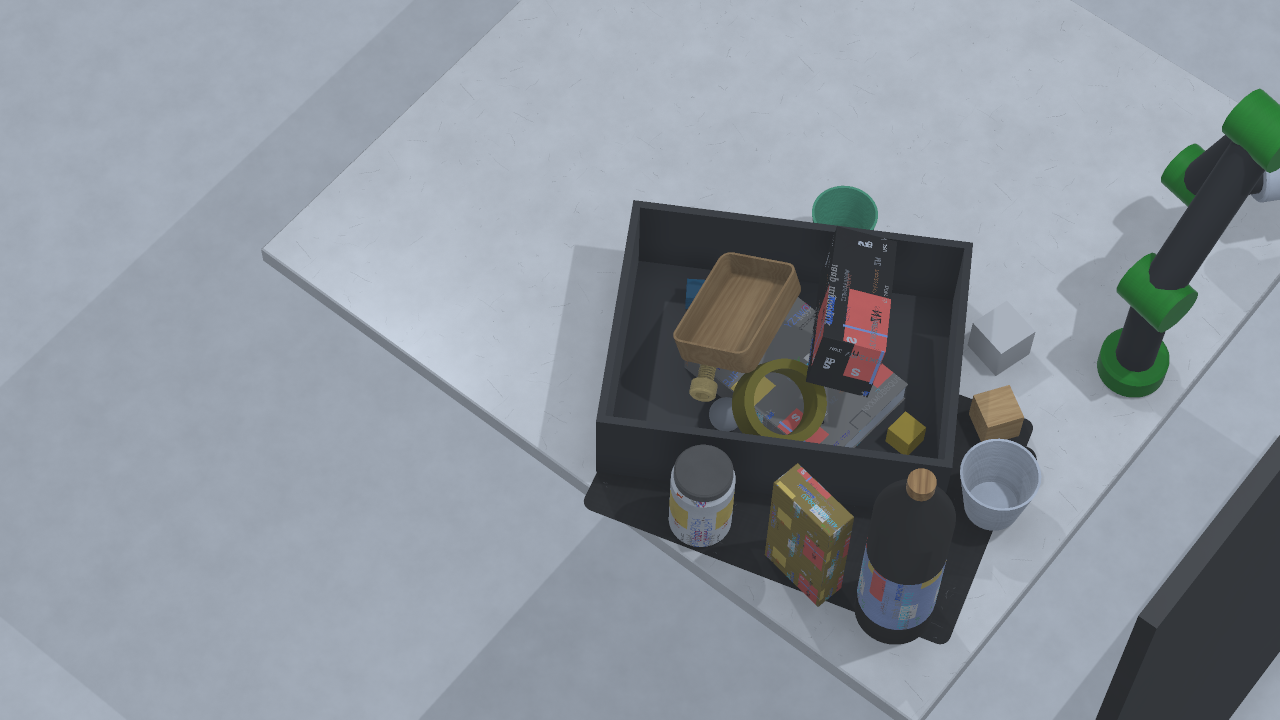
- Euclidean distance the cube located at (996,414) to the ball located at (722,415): 0.32 m
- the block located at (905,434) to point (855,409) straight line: 0.06 m
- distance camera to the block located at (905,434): 3.14 m
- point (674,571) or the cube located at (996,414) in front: The cube located at (996,414)
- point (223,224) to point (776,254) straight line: 1.42 m
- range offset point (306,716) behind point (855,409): 0.81 m
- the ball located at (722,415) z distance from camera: 3.14 m
